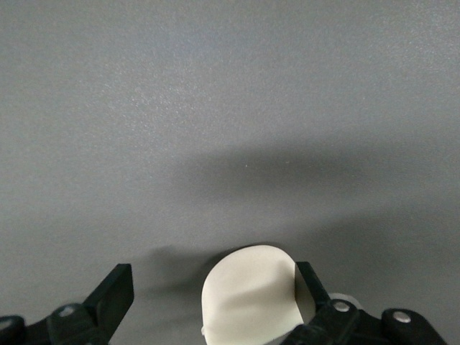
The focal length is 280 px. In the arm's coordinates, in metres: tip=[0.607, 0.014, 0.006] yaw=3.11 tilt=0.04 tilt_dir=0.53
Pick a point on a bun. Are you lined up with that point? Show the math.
Bun: pixel (251, 295)
Where the gripper would land: (214, 280)
Gap right in the picture ≈ 0.022 m
Gap up in the picture ≈ -0.007 m
Picture right, in the arm's axes = (cos(yaw), sin(yaw)) = (cos(3.11), sin(3.11)) = (-1.000, 0.032)
Picture up, in the arm's axes = (-sin(yaw), cos(yaw)) = (-0.032, -1.000)
Move = gap right * picture right + gap up * picture up = 0.022 * (-1.000, 0.032) + (-0.007) * (-0.032, -1.000) = (-0.022, 0.008) m
New position = tip + move = (0.607, 0.014) + (-0.022, 0.008) = (0.585, 0.022) m
Distance to move = sqrt((-0.022)^2 + 0.008^2) = 0.023 m
Lined up (within 0.02 m)? 0.023 >= 0.02, so no
